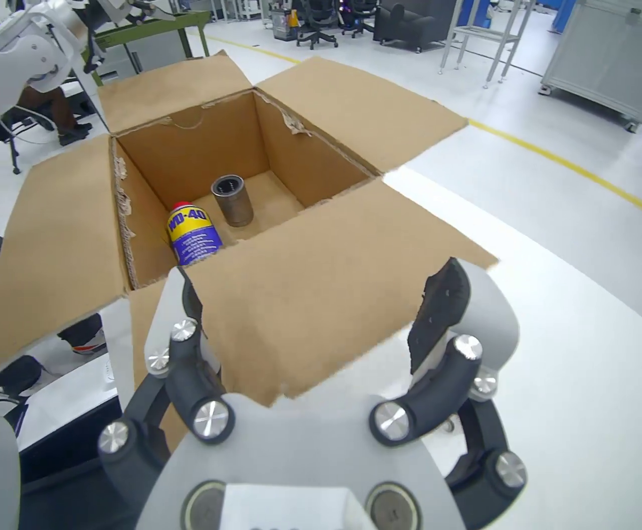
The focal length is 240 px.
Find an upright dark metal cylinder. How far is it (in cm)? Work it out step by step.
Pixel: (232, 199)
Edges: (222, 176), (246, 224)
Span in pixels = √((246 - 222)² + (224 - 176)²) = 54 px
Physical span ≈ 8.5 cm
Depth = focal length · physical span / span in pixels = 240 · 8.5 / 54 = 37.8 cm
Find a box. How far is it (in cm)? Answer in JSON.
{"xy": [201, 145], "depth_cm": 40.5}
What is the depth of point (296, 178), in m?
0.407
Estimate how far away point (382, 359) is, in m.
0.289
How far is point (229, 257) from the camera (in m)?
0.189
